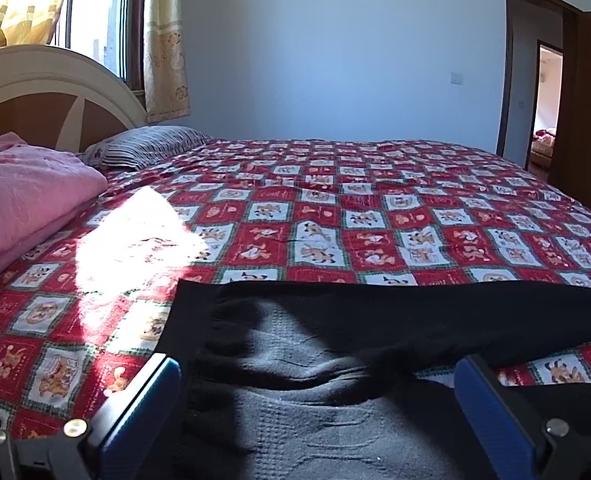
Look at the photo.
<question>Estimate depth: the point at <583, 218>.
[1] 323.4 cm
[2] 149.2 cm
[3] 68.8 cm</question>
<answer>[3] 68.8 cm</answer>
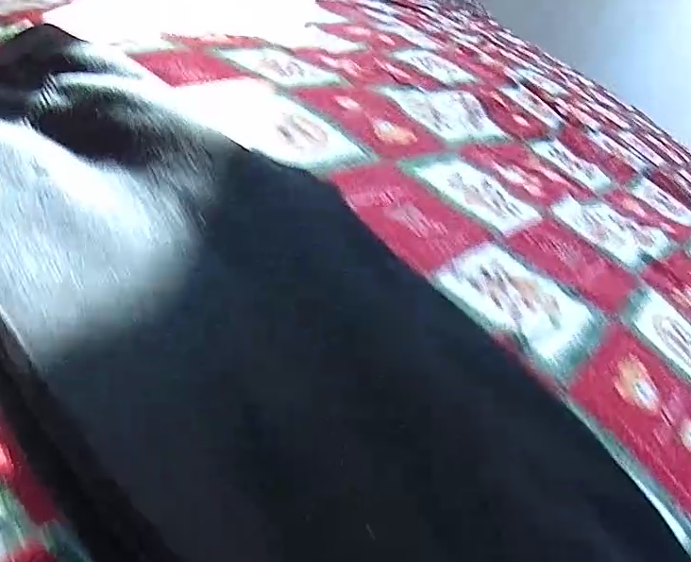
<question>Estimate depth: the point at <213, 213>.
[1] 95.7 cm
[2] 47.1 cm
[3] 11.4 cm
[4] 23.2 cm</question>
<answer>[4] 23.2 cm</answer>
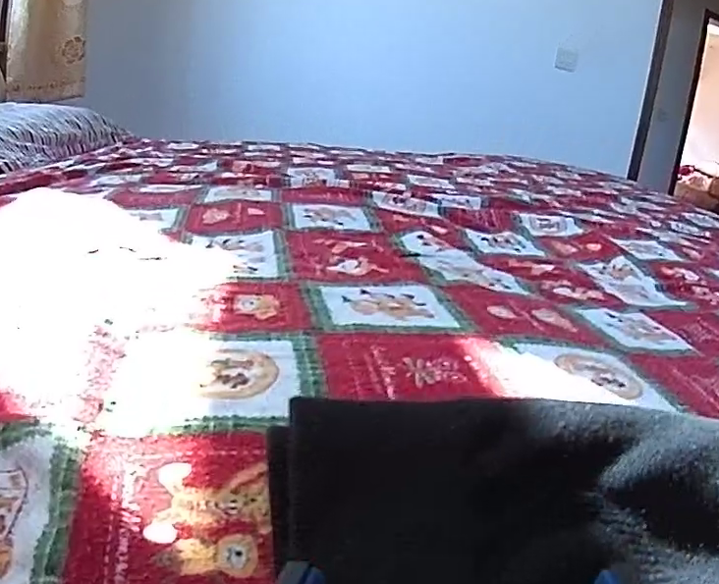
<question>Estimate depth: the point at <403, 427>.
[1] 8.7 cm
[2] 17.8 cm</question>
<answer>[2] 17.8 cm</answer>
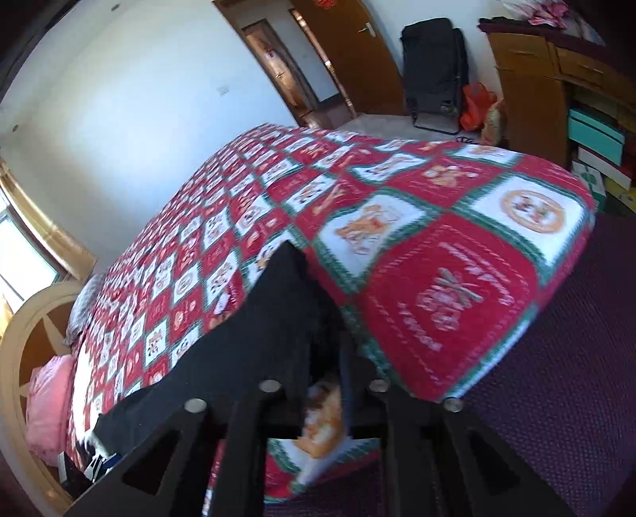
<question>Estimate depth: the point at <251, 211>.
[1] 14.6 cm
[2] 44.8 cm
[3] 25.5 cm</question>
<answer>[2] 44.8 cm</answer>
